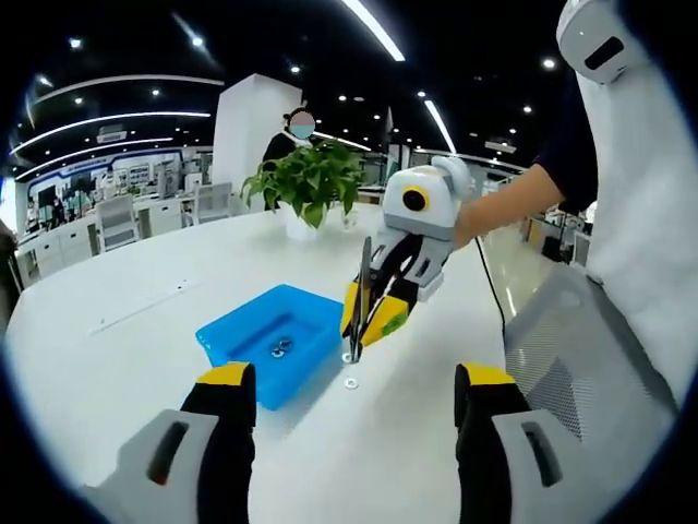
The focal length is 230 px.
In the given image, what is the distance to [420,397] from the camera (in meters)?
0.221

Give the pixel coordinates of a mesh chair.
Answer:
(594, 361)

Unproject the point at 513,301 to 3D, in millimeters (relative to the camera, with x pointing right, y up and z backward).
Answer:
(1785, -441, -2095)

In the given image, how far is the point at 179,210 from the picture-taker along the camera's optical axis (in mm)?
1976

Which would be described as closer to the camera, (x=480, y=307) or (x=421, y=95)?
(x=480, y=307)

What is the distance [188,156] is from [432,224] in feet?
20.410

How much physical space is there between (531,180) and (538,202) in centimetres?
3.3

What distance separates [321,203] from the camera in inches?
25.92

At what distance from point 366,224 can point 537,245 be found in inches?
194.11

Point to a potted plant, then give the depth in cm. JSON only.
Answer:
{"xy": [311, 180], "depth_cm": 59.4}

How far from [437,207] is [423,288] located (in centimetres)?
7.6

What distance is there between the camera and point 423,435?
173mm

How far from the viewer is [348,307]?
196 mm

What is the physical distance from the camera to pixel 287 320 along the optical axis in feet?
1.115

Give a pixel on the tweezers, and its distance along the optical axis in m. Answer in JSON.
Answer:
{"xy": [362, 288], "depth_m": 0.197}

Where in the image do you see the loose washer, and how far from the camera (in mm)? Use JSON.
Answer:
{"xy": [351, 382], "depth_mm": 241}

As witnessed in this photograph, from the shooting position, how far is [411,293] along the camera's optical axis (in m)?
0.189

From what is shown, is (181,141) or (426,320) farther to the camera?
(181,141)

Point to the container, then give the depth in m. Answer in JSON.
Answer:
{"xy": [245, 329], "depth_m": 0.281}

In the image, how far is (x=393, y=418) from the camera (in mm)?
194

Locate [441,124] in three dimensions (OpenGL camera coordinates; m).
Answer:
(1.892, 2.961, -4.065)

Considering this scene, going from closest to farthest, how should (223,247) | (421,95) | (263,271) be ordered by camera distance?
(263,271) < (223,247) < (421,95)
